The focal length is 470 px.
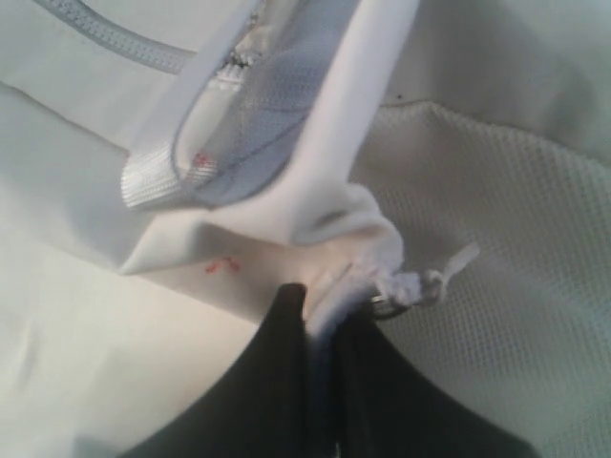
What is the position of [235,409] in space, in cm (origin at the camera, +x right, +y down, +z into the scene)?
(-1.0, 2.9, 6.9)

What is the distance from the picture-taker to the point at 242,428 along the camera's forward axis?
6.3 centimetres

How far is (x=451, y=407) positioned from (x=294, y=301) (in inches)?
1.87

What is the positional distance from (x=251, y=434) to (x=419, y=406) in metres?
0.024

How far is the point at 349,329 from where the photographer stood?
93mm

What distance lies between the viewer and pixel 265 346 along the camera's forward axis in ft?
0.290

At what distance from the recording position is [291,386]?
75 millimetres

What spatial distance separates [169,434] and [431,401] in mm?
37

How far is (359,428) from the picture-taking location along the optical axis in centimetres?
6.3

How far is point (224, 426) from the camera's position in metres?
0.064

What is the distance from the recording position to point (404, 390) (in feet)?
0.237

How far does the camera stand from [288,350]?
86mm

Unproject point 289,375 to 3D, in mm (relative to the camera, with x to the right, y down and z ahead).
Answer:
(-2, 28, 79)
